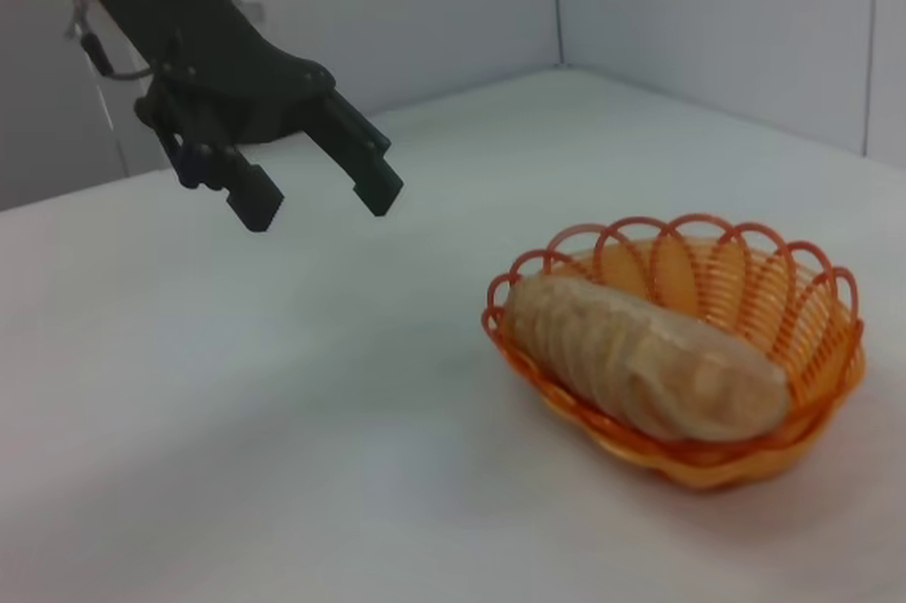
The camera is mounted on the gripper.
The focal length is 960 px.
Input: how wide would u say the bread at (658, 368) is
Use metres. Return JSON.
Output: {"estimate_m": 0.044}
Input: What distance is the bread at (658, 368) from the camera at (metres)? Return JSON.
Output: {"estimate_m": 0.333}
